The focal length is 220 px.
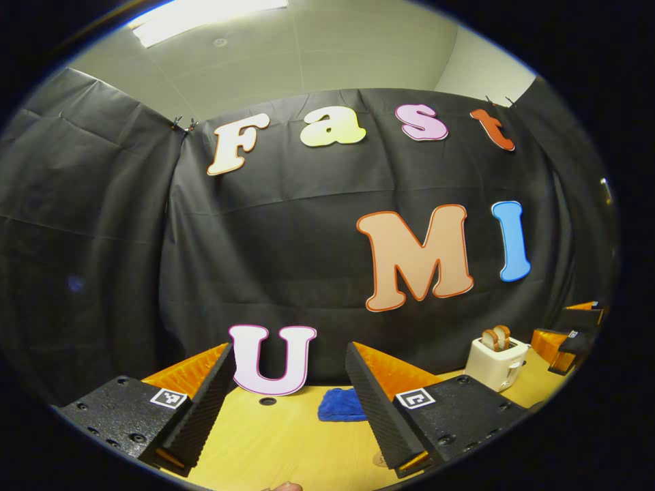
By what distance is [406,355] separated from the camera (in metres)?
0.583

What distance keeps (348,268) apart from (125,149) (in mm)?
987

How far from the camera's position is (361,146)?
722mm

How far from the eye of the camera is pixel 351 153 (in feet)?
2.351

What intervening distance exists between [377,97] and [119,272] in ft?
4.356

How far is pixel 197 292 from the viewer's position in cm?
65.7

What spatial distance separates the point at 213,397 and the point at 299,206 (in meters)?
0.652

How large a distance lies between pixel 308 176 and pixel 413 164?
0.370m

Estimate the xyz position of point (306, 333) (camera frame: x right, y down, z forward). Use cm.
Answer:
(-5.6, 29.6, 59.4)

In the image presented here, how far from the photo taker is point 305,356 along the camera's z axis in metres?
0.556

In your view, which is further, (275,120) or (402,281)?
(275,120)

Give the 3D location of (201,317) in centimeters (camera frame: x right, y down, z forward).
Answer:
(-43.7, 29.4, 64.0)

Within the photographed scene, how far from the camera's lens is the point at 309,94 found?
2.813ft

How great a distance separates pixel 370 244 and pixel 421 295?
9.01 inches

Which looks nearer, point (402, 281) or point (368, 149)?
point (402, 281)

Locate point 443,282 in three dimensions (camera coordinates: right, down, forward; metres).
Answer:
(0.344, 0.119, 0.567)

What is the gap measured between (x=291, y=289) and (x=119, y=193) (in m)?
0.737

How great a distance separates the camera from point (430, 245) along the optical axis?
0.582 metres

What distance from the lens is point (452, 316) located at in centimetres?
57.0

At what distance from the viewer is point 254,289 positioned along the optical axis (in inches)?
25.64
